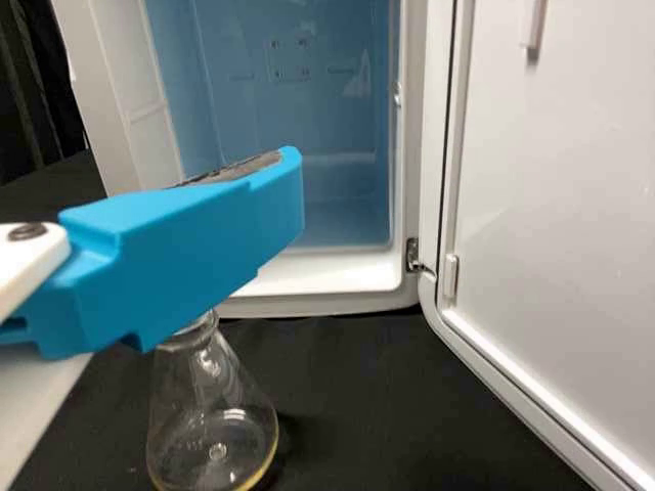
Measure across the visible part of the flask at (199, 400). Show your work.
Actual size ≈ 7.4 cm
Edges: (149, 400), (269, 400)
Apparent size = 269 - 149 = 120 px
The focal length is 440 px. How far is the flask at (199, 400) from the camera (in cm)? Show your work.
Distance from the camera = focal length · actual size / apparent size = 440 · 7.4 / 120 = 27.1 cm
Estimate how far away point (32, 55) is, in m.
1.415
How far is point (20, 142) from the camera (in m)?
1.441
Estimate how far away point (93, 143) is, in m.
0.350
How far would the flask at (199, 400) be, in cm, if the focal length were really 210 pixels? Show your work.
Distance from the camera = focal length · actual size / apparent size = 210 · 7.4 / 120 = 12.9 cm
